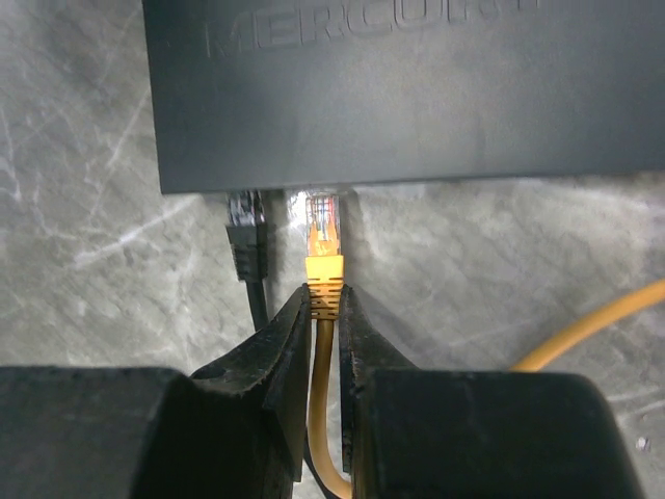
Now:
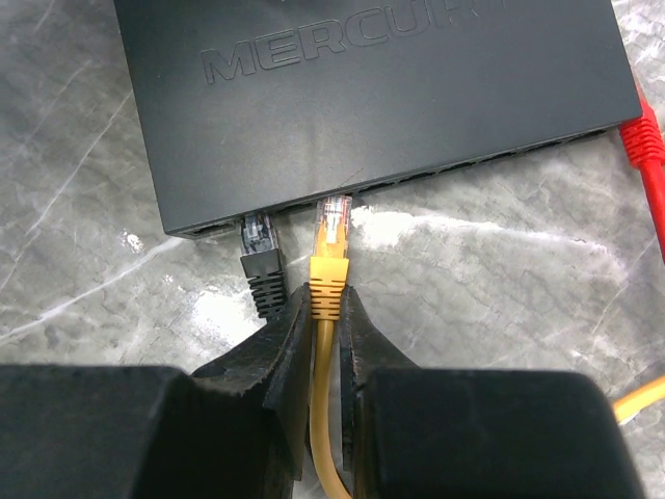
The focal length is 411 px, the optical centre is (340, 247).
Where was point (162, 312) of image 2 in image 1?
[208, 244]
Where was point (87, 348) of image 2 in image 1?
[154, 269]
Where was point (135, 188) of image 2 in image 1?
hidden
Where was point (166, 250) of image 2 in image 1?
hidden
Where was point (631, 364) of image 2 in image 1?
out of view
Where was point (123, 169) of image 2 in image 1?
hidden
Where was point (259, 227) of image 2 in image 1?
moved
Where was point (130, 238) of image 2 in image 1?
hidden
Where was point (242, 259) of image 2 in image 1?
moved
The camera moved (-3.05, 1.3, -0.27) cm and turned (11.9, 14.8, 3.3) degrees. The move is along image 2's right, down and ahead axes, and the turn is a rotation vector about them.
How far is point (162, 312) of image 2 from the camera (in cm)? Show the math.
Match in image 1: (208, 244)
Lens distortion: small
With the camera's turn undone = (208, 244) rotated by (-11.9, -14.8, -3.3) degrees = (74, 349)
Shift in x = 74 − 162 = -88 px
Pixels from centre = 74 − 340 = -266 px
Depth = (focal length × move right − pixels from centre × move ahead) / shift = (411 × (-3.05) − (-266) × (-0.27)) / (-88) = (-1253.55 − 71.82) / (-88) = -1325.37 / (-88) = 15.1 cm
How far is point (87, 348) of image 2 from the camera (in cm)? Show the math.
Match in image 1: (154, 269)
Lens distortion: small
With the camera's turn undone = (154, 269) rotated by (-11.9, -14.8, -3.3) degrees = (-2, 386)
Shift in x = -2 − 87 = -89 px
Pixels from centre = -2 − 340 = -342 px
Depth = (focal length × move right − pixels from centre × move ahead) / shift = (411 × (-3.05) − (-342) × (-0.27)) / (-89) = (-1253.55 − 92.34) / (-89) = -1345.89 / (-89) = 15.1 cm
